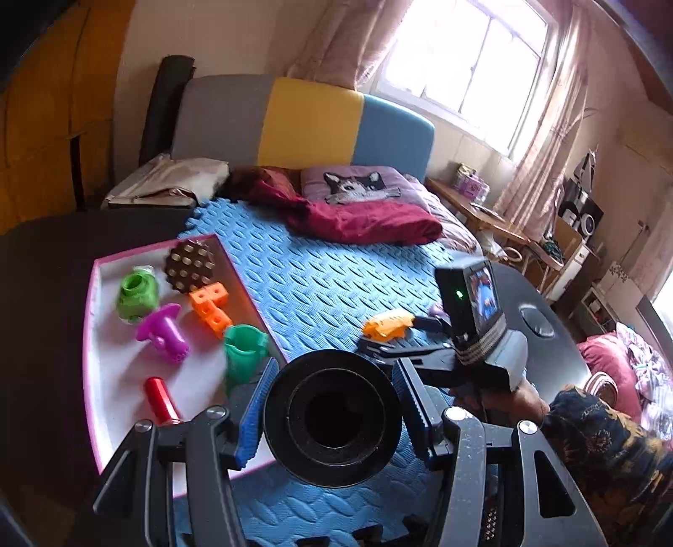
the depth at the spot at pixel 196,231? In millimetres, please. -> 383 mm
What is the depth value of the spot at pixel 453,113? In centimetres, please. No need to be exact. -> 116 cm
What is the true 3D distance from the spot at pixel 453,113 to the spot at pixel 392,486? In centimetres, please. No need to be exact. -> 173 cm
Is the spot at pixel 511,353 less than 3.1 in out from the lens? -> No
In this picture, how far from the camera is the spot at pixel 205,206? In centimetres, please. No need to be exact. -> 45 cm
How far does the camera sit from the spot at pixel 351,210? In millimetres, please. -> 541 mm
